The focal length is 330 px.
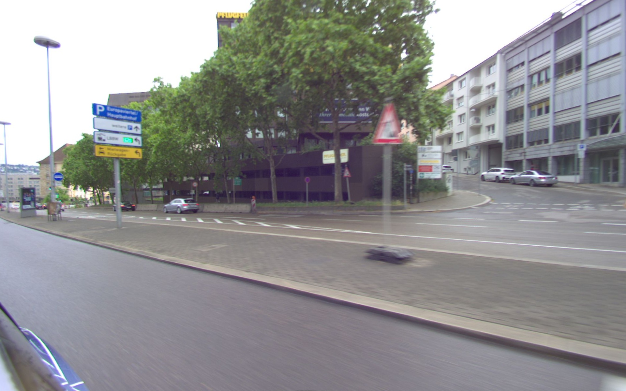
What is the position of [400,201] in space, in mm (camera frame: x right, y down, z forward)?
(6384, 505, 22569)

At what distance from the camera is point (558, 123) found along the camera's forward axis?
33.7 meters

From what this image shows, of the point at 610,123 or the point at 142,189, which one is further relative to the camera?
the point at 142,189

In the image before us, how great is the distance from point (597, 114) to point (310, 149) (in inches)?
1059

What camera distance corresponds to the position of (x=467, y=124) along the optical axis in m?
50.1

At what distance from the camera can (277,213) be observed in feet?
89.3

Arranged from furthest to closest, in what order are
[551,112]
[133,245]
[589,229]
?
[551,112]
[589,229]
[133,245]

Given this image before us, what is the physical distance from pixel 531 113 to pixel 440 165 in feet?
64.6

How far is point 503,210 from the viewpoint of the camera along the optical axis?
18.9 m

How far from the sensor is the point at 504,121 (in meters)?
42.4

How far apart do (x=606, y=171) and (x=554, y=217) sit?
2360 centimetres

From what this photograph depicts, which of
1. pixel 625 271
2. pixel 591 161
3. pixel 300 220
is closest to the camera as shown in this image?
pixel 625 271

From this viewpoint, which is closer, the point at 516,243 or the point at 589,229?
the point at 516,243

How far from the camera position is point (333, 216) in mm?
21098

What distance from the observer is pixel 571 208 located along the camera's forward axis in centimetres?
1756

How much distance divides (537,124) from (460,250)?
38339 mm

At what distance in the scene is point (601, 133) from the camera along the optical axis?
29534 millimetres

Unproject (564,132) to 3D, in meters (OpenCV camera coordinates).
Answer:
(26.39, -6.16, 33.44)

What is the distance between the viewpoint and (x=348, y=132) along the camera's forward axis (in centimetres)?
3774

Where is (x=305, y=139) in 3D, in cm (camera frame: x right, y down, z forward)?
(-26, -643, 3933)

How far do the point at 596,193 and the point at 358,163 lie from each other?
17.9 meters

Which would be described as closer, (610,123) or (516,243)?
(516,243)

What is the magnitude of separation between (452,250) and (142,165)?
49.3 m
